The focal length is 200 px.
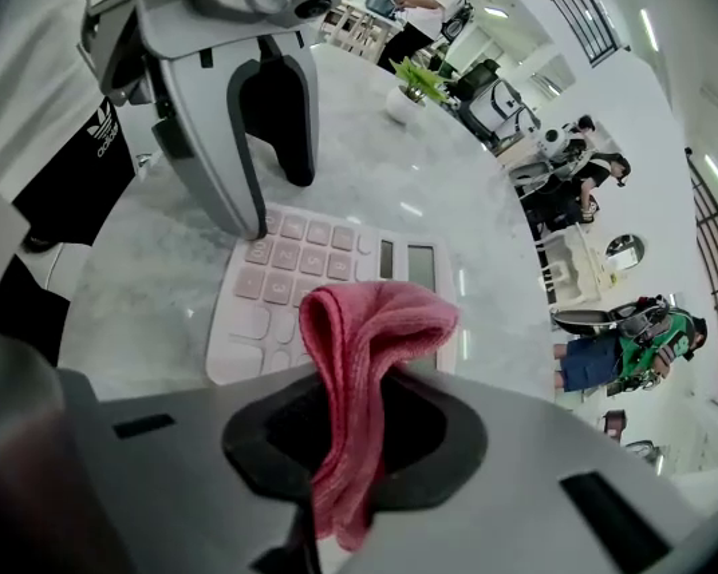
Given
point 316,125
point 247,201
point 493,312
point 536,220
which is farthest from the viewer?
point 536,220

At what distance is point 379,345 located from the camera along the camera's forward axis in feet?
0.29

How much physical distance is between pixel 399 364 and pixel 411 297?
34 mm

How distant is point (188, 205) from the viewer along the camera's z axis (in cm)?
11.0

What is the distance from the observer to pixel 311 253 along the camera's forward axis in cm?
12.5

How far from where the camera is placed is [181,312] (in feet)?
0.33

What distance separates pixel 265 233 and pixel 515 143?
4357 millimetres

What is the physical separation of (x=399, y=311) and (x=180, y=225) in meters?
0.15

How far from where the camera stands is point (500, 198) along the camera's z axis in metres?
0.37

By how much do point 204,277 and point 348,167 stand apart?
0.16 metres

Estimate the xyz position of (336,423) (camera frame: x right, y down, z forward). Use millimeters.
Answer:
(-9, 58, 78)

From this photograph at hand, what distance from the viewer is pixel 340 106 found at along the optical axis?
20.3cm

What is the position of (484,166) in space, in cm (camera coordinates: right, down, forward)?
(30.1, -28.1, 38.3)

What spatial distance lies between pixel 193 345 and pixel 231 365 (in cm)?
3.0

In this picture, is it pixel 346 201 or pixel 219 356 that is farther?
pixel 346 201

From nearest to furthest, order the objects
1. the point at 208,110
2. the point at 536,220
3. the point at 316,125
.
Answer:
1. the point at 208,110
2. the point at 316,125
3. the point at 536,220

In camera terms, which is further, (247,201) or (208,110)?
(247,201)

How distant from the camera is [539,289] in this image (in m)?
0.36

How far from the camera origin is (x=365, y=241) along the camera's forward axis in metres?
0.14

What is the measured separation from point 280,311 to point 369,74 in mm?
464

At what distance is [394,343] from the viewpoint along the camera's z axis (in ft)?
0.30

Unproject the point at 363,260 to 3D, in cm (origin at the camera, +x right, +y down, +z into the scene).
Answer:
(0.3, -1.8, 13.7)
